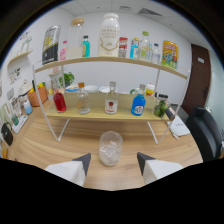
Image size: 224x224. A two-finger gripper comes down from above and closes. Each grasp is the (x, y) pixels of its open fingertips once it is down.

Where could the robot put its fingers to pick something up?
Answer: [[96, 144], [125, 146]]

